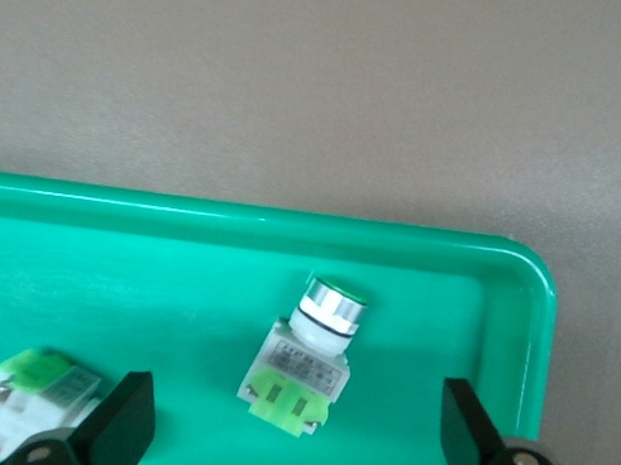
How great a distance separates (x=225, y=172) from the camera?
0.229m

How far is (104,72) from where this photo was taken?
22.6cm

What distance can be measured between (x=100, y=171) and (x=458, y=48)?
0.177 meters

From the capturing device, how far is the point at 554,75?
8.95 inches

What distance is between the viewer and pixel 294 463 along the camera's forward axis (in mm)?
239

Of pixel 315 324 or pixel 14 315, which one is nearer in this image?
pixel 315 324

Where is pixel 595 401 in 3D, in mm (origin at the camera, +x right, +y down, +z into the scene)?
(141, 84, 238)

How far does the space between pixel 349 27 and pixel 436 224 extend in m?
0.101

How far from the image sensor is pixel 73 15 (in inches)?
8.81

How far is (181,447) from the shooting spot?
0.781ft

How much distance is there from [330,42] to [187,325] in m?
0.149

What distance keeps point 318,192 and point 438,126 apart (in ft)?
0.213

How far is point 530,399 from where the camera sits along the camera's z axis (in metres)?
0.209

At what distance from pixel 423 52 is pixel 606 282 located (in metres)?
0.143

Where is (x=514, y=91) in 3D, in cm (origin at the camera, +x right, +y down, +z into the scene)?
(9.7, -6.7, 22.8)

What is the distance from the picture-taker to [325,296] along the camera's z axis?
0.209m

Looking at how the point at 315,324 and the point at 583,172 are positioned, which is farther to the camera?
the point at 583,172

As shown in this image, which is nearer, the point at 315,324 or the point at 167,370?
the point at 315,324

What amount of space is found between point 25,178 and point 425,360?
195 mm

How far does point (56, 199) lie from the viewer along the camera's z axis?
0.205m

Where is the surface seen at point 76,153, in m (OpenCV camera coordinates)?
(-0.108, -0.037, 0.228)
